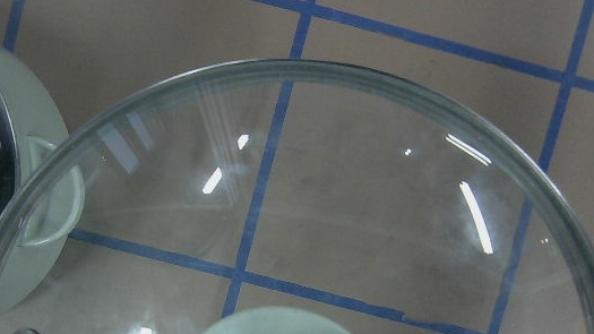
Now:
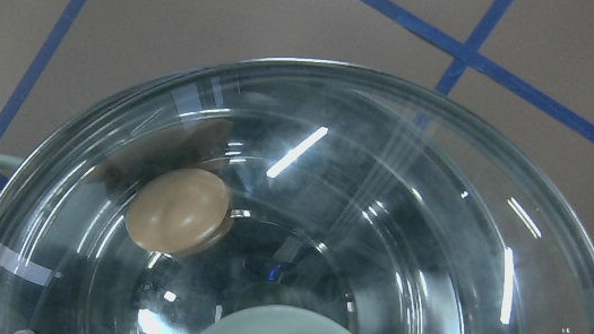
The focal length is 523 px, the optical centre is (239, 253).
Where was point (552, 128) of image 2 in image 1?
out of view
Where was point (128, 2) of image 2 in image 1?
out of view
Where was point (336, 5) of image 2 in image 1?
out of view
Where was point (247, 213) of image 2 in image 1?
out of view
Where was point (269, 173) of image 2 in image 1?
out of view
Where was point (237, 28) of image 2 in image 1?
out of view
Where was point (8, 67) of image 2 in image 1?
out of view
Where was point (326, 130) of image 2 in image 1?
out of view
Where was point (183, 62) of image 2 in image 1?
out of view
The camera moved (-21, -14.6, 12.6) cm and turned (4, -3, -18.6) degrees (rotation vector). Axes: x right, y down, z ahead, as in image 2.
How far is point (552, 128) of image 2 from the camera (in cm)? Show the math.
Same point in image 1: out of view, so can't triangulate
Estimated depth ≈ 33.8 cm
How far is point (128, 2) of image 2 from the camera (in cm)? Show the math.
Same point in image 1: out of view, so can't triangulate
Estimated depth ≈ 35.8 cm
